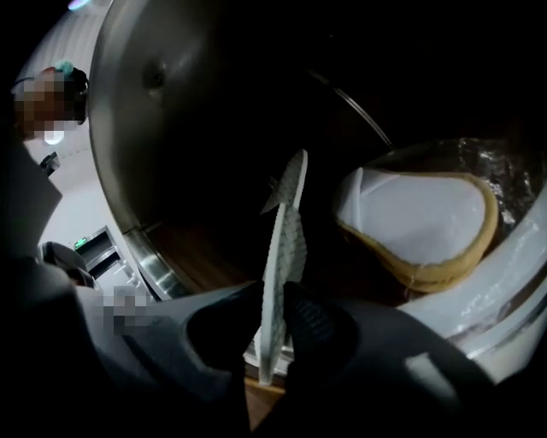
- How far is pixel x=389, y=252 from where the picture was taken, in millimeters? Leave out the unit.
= 74
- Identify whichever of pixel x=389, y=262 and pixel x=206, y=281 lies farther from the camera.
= pixel x=206, y=281
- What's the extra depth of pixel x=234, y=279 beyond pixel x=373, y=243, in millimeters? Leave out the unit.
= 117
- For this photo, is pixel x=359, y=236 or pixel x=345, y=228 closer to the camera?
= pixel x=359, y=236
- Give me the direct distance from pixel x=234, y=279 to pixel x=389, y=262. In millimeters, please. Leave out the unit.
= 219
